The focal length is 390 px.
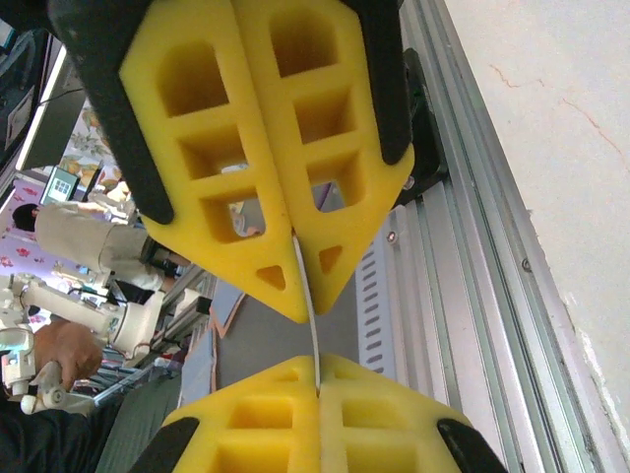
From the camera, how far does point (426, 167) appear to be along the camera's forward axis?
0.330m

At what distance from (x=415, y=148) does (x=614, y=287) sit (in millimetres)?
201

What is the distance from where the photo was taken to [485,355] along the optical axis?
0.233m

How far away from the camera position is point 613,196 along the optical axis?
0.675 ft

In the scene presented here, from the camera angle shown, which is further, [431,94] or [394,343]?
[431,94]

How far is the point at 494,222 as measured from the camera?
263 millimetres

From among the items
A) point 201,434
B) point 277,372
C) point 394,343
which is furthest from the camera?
point 394,343

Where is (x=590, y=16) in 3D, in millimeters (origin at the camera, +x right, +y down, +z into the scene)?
(189, -150, 262)

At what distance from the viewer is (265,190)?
0.069m

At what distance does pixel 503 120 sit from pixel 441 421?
284 mm

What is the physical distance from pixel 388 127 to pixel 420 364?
0.776 feet

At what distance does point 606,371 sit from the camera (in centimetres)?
18.0

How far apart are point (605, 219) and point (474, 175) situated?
102 mm

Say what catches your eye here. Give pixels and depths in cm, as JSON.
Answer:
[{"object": "rail", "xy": [462, 296], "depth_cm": 26.2}, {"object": "table", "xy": [550, 118], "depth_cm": 25.7}]

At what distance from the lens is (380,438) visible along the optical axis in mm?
59

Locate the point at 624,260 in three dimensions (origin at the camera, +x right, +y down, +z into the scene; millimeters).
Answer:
(155, 12, 191)

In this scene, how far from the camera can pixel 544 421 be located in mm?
193

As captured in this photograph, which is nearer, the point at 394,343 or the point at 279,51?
the point at 279,51
